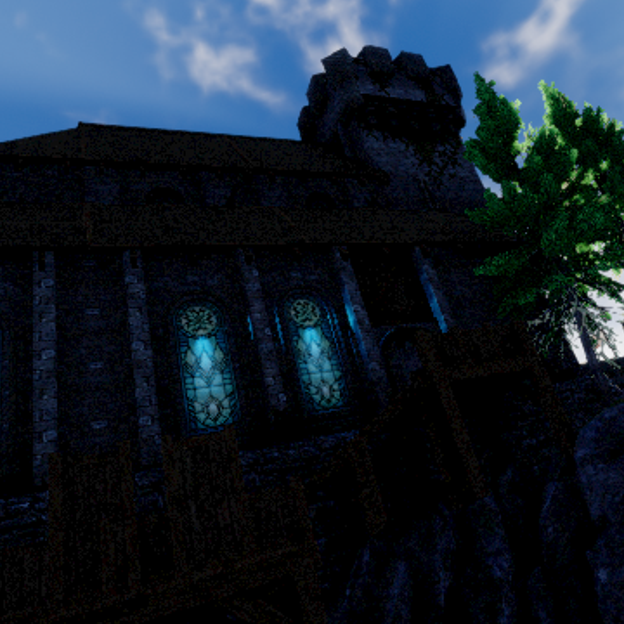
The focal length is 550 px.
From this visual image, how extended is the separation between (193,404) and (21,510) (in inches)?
156

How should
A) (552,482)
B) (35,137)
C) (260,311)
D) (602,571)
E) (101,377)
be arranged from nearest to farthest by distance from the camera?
(602,571) < (552,482) < (101,377) < (260,311) < (35,137)

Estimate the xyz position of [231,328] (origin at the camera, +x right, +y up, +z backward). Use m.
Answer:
(-2.10, -0.42, -15.91)

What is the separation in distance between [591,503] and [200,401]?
9735 millimetres

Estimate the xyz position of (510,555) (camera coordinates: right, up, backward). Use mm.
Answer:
(4632, -5653, -12522)

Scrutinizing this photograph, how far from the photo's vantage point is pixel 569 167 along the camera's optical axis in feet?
54.5

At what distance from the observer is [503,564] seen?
12.2 m

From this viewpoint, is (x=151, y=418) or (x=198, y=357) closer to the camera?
(x=151, y=418)

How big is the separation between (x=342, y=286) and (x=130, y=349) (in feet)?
20.2

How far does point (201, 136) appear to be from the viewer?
1086 inches

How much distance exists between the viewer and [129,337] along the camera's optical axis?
15103 mm

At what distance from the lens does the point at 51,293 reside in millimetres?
14746

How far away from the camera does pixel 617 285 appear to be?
16.7 metres

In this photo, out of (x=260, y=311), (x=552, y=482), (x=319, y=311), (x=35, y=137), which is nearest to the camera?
(x=552, y=482)

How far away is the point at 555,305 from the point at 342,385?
274 inches

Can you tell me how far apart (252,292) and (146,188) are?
25.9 ft

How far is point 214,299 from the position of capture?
16259 millimetres

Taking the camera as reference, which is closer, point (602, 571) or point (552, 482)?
point (602, 571)

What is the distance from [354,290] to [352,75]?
15.2 meters

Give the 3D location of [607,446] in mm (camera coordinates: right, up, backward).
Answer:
(6839, -3122, -12009)

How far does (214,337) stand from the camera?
15.7 meters

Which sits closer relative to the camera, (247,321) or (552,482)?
(552,482)

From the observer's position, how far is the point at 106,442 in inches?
538
